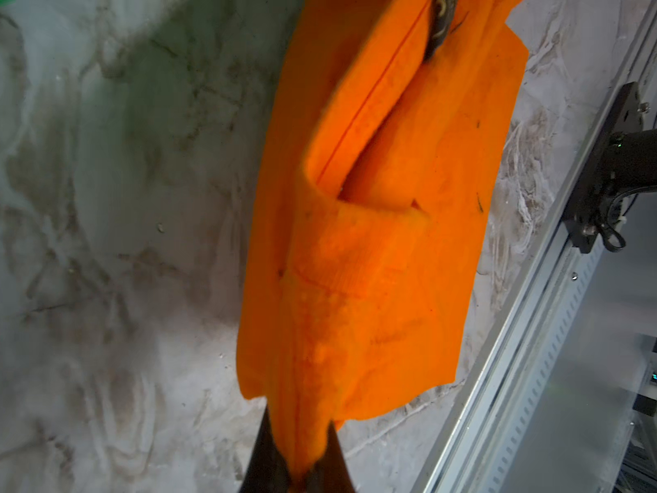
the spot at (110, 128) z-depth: 0.10 meters
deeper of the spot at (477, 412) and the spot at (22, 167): the spot at (477, 412)
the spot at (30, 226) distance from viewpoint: 0.09 meters
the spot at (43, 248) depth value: 0.09 meters
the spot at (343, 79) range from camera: 0.08 meters
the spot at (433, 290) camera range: 0.20 meters
